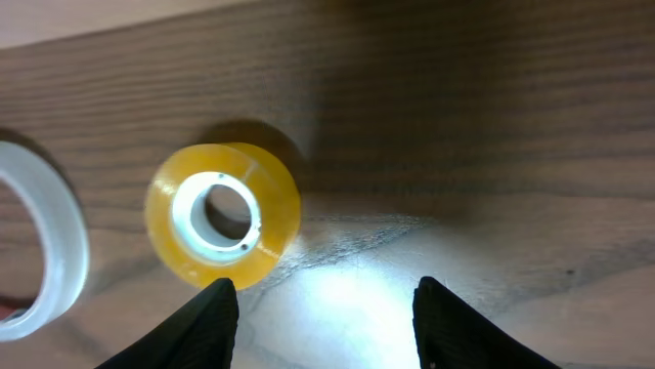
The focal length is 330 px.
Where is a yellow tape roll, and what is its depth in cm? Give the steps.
Pixel: (206, 256)
Edge pixels: (145, 216), (299, 216)
Size in the image = 299 - 145 = 154 px
True size ≈ 5.8 cm
Distance from the camera = focal length · true size / size in the image = 330 · 5.8 / 154 = 12.4 cm
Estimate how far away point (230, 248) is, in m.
0.126
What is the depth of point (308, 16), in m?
0.119
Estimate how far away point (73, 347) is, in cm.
16.3
